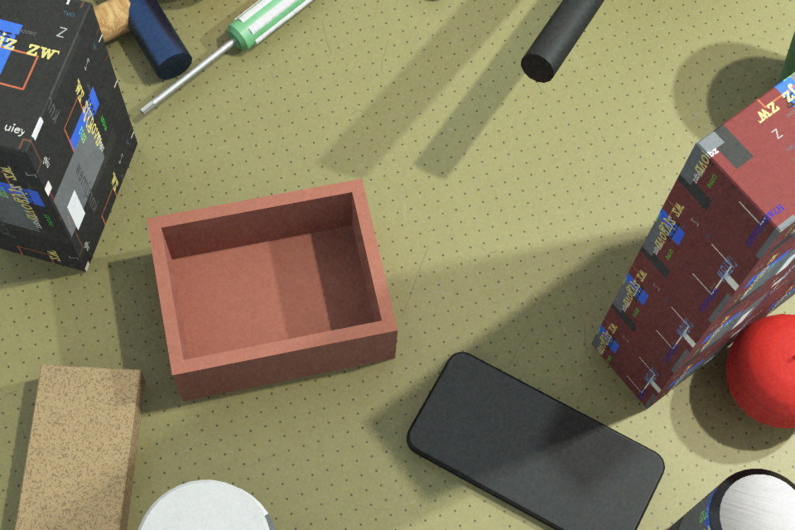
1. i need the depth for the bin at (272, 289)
33.0 inches
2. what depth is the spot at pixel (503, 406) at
31.8 inches
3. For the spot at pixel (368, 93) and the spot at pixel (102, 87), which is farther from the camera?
the spot at pixel (368, 93)
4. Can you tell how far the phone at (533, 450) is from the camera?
31.4 inches
